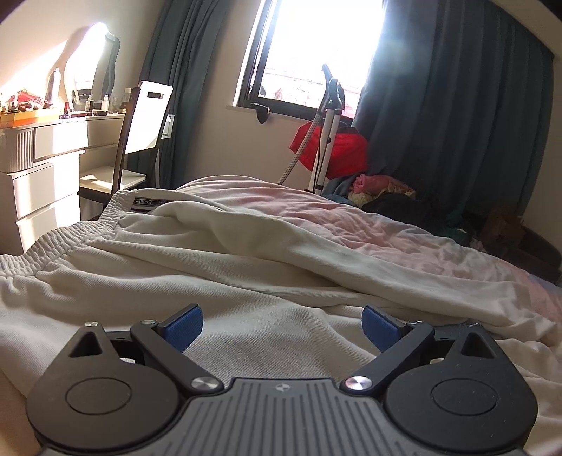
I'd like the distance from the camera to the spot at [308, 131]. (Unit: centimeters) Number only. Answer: 118.5
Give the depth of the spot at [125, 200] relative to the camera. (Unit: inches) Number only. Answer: 13.6
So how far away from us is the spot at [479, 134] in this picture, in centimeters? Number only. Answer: 133.8
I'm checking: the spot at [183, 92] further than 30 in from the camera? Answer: Yes
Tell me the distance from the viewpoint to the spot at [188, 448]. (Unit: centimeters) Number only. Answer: 3.7
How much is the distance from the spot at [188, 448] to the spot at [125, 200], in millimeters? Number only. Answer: 397
